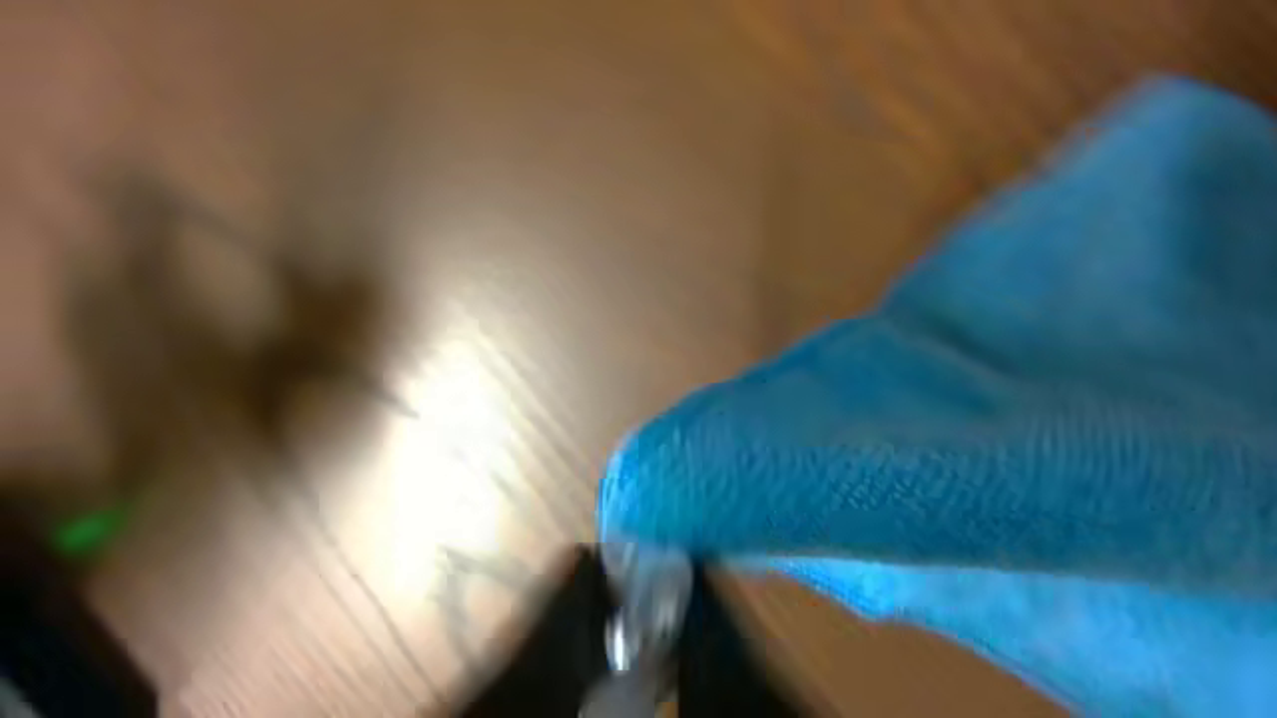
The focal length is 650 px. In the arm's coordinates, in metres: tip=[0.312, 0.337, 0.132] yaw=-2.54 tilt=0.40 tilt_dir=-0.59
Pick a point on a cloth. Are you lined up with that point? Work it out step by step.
Cloth: at (1038, 379)
Spot straight below the gripper: (631, 594)
Error right in the image ≈ 0.108 m
Error up in the image ≈ 0.022 m
Image right, in the arm's axes = (cos(yaw), sin(yaw)) = (cos(-2.54), sin(-2.54)) = (-0.824, -0.566)
Image up, in the arm's axes = (-sin(yaw), cos(yaw)) = (0.566, -0.824)
Move = error right * image right + error up * image up = 0.108 * (-0.824, -0.566) + 0.022 * (0.566, -0.824) = (-0.077, -0.079) m
Goal = tip + move = (0.312, 0.337) + (-0.077, -0.079) = (0.235, 0.258) m
Distance to move = sqrt((-0.077)^2 + (-0.079)^2) = 0.110 m
Lined up (within 0.02 m)? 0.110 >= 0.02, so no
